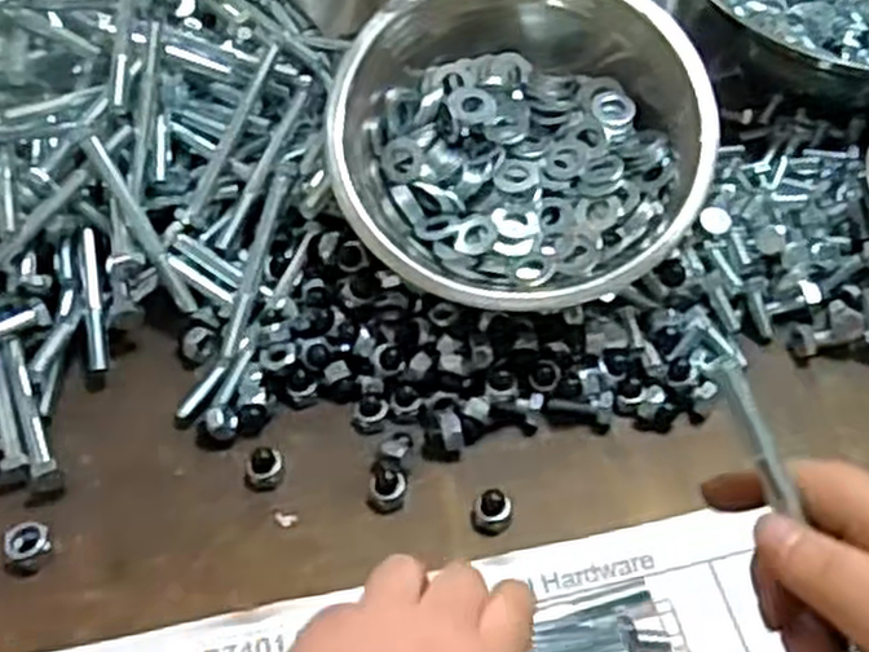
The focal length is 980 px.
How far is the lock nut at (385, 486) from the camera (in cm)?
44.1
